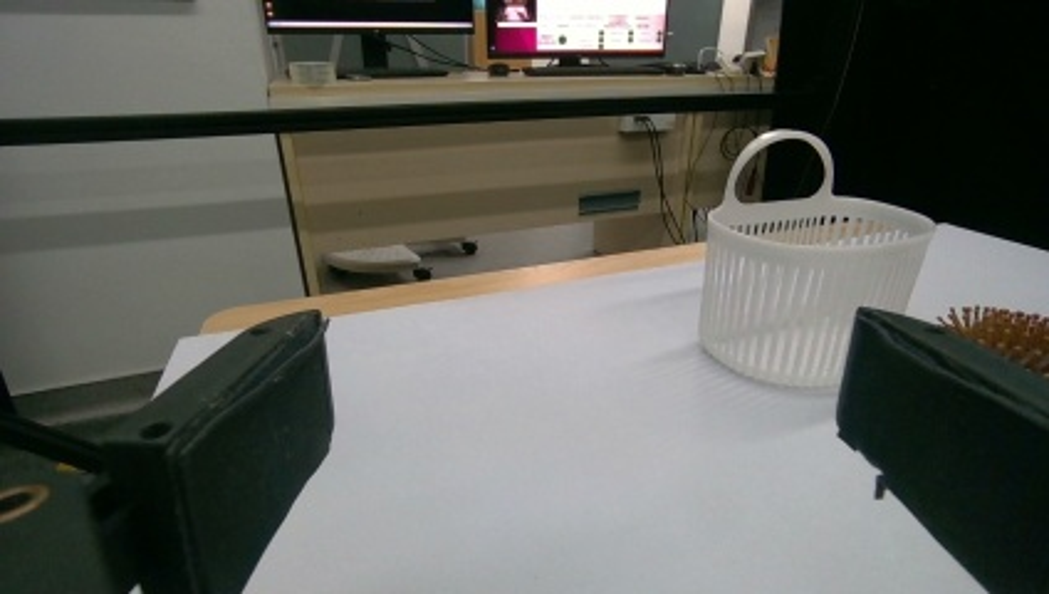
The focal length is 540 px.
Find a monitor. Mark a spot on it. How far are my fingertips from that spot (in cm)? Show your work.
Where the fingertips would meet: pixel (571, 332), depth ≈ 11.4 cm
Monitor: pixel (565, 30), depth ≈ 169.6 cm
Ahead = object depth − fingertip depth = 169.6 − 11.4 = 158.2 cm
Right of the fingertips ≈ 11.7 cm
Down from the fingertips ≈ -85.2 cm
Straight-line distance = √(ahead² + right² + down²) = √(158.2² + 11.7² + (-85.2)²) = 180.1 cm
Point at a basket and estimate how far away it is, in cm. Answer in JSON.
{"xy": [815, 256], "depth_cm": 28.6}
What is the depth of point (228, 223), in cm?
127.8
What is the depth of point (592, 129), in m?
1.519
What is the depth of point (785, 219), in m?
0.374
